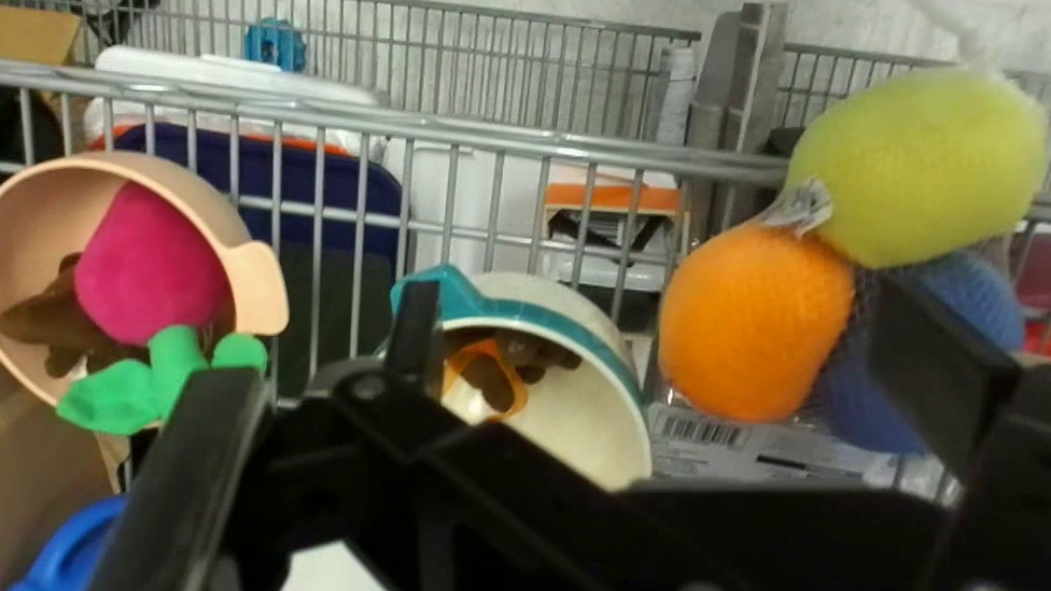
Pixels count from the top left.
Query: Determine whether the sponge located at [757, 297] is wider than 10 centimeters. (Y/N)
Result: N
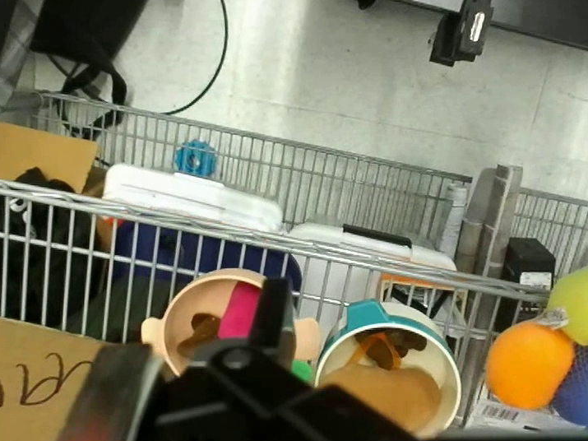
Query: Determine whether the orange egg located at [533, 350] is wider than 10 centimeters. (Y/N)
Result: N
